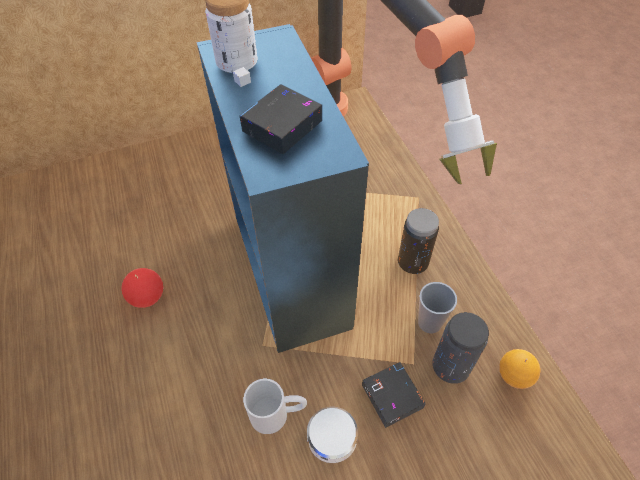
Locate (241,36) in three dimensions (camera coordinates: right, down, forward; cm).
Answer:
(-10.8, -28.0, 71.3)

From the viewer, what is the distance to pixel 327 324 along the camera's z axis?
3.129 ft

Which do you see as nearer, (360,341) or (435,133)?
(360,341)

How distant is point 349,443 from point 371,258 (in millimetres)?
395

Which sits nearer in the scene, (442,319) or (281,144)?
(281,144)

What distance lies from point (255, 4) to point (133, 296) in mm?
718

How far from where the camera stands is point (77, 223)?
1171mm

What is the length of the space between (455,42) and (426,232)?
34.3 centimetres

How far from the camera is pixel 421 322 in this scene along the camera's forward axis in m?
0.98

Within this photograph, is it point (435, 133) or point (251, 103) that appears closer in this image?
point (251, 103)

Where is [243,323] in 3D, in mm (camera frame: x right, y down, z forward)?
(-150, 164, 1018)

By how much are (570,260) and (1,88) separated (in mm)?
1826

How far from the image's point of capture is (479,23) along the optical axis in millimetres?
2818

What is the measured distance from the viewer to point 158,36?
3.865 ft

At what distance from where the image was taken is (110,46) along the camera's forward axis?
3.793 ft

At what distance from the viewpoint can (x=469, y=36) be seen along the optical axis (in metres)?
0.94

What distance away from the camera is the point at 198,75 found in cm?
129.0
